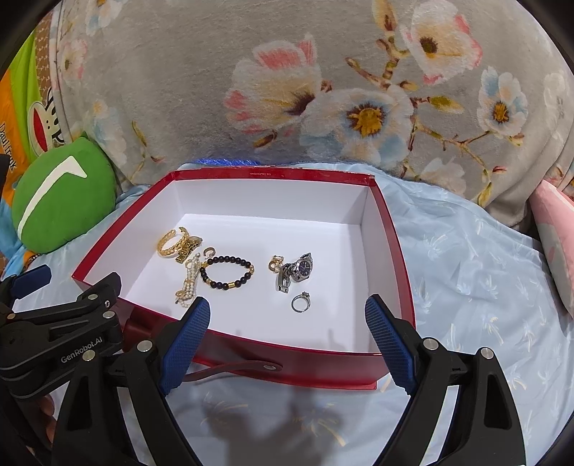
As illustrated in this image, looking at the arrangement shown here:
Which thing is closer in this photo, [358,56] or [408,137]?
[358,56]

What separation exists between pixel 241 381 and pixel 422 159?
485 mm

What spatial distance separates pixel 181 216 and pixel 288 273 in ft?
0.786

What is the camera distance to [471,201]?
0.376 metres

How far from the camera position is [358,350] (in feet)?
0.649

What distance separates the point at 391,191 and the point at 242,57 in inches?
13.60

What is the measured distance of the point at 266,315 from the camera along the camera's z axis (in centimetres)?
23.4

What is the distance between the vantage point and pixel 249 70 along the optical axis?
0.950ft

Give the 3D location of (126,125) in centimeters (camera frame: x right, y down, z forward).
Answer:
(-36.7, -26.1, 35.0)

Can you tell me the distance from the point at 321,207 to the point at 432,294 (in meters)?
0.210

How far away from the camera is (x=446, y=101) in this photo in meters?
0.268

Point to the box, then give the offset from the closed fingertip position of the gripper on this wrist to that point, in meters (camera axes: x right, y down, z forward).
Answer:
[391, 251], offset (0.096, -0.026, 0.065)

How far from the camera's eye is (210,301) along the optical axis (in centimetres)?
24.7

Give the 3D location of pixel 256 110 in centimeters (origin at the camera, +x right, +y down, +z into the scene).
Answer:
(-5.9, -23.6, 35.0)

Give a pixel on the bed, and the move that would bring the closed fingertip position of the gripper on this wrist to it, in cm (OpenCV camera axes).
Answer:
[466,269], offset (28.4, 0.9, 14.0)

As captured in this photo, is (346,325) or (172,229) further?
(172,229)

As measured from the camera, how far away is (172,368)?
63 millimetres

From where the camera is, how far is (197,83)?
0.306 metres
